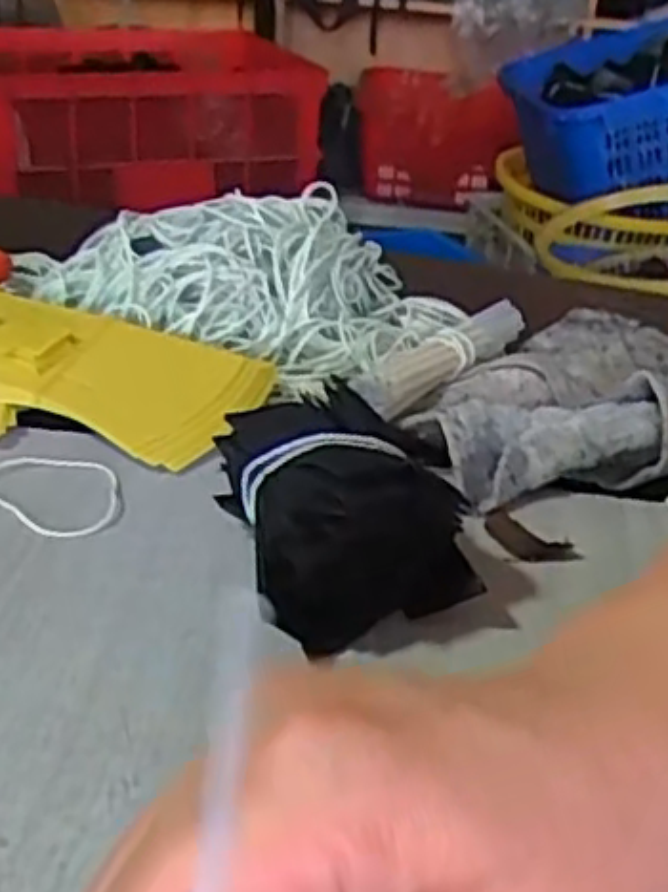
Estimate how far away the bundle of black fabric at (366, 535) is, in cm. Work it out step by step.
Opposite edges: (245, 411), (343, 652)
Actual span ≈ 8.4 cm
Span in the image = √((343 − 245)² + (652 − 411)²) = 260 px
Focal length ≈ 1130 px
Distance = focal length × actual span / span in the image = 1130 × 8.4 / 260 = 36.5 cm
